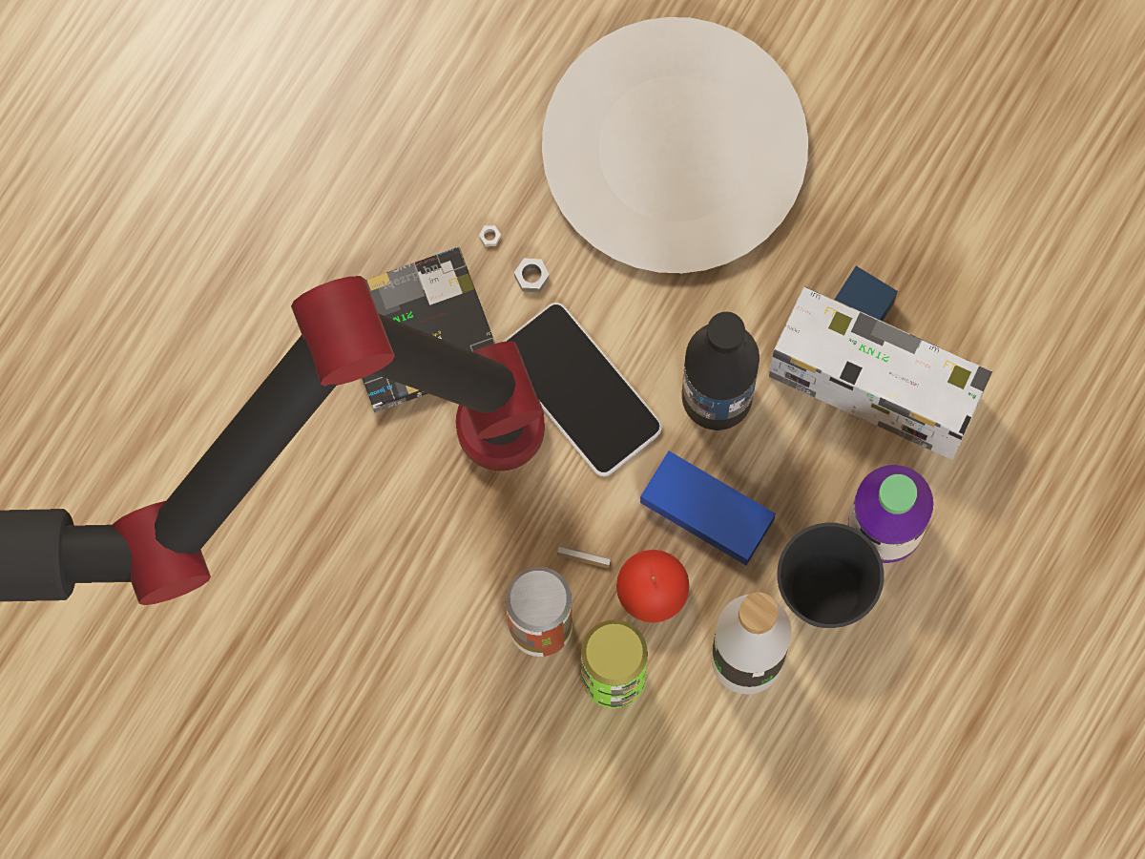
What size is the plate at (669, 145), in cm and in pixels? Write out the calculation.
True size ~ 22.5 cm
Endpoints: (542, 145), (807, 145)
Size in pixels = 807 - 542 = 265 px
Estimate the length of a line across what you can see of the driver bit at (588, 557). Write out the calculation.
True size ~ 4.4 cm
Endpoints: (559, 550), (609, 563)
Size in pixels = sqrt((609 - 559)**2 + (563 - 550)**2) = 52 px
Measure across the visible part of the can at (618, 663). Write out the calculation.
True size ~ 5.2 cm
Endpoints: (581, 663), (646, 663)
Size in pixels = 646 - 581 = 65 px
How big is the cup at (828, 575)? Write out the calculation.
True size ~ 8.8 cm
Endpoints: (781, 591), (879, 558)
Size in pixels = sqrt((879 - 781)**2 + (591 - 558)**2) = 103 px
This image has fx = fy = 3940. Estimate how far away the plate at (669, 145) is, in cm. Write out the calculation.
Depth = focal length * true size / size in pixels = 3940 * 22.5 / 265 = 334.5 cm
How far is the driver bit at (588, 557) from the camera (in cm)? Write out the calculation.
Depth = focal length * true size / size in pixels = 3940 * 4.4 / 52 = 333.4 cm
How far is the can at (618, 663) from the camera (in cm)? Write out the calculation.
Depth = focal length * true size / size in pixels = 3940 * 5.2 / 65 = 315.2 cm
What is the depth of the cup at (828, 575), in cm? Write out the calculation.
Depth = focal length * true size / size in pixels = 3940 * 8.8 / 103 = 336.6 cm
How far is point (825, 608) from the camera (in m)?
3.276
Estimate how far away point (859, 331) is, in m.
3.230
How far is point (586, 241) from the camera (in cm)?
334.8
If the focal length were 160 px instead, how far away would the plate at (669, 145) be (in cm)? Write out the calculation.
Depth = focal length * true size / size in pixels = 160 * 22.5 / 265 = 13.6 cm
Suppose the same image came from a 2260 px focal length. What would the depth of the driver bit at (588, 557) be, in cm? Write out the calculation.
Depth = focal length * true size / size in pixels = 2260 * 4.4 / 52 = 191.2 cm
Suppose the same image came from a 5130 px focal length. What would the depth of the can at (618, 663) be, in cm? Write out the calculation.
Depth = focal length * true size / size in pixels = 5130 * 5.2 / 65 = 410.4 cm
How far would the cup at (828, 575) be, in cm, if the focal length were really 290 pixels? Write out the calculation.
Depth = focal length * true size / size in pixels = 290 * 8.8 / 103 = 24.8 cm
